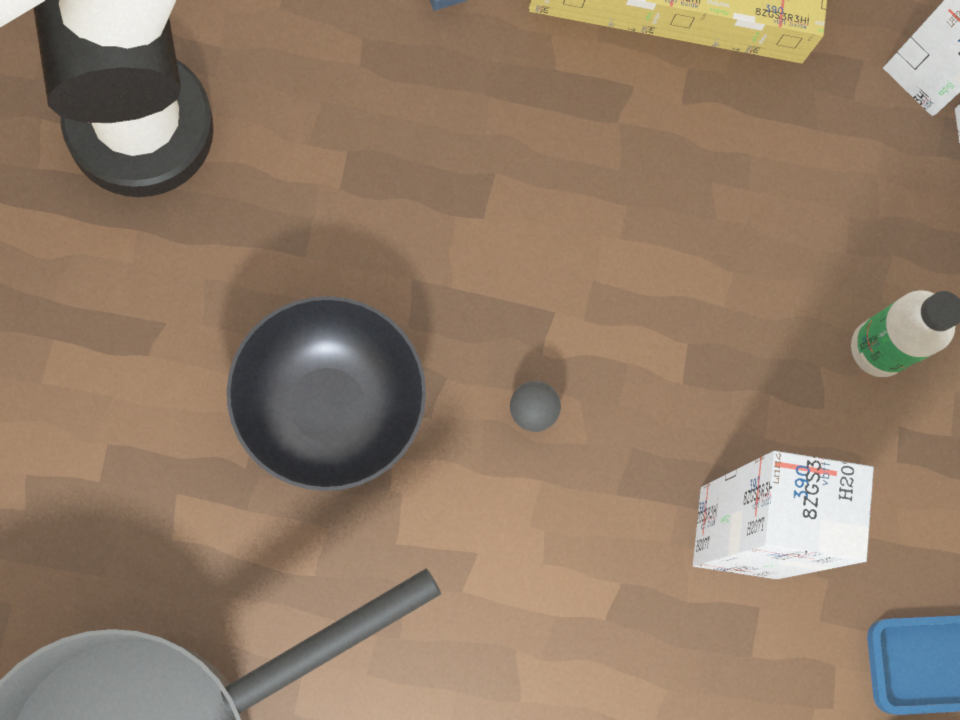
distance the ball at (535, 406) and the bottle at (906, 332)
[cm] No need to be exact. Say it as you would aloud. thirty-one centimetres
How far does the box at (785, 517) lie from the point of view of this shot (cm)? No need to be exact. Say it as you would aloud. ninety-six centimetres
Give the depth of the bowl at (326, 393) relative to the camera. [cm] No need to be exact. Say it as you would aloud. one hundred fifteen centimetres
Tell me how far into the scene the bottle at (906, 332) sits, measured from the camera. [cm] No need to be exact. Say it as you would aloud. one hundred eleven centimetres
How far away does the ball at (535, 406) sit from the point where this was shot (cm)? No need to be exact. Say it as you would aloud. one hundred twelve centimetres
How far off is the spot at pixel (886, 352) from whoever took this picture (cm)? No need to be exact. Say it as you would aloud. one hundred fourteen centimetres
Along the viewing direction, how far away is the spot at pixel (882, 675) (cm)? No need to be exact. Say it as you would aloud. one hundred thirteen centimetres
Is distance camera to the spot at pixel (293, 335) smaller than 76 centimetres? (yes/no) no
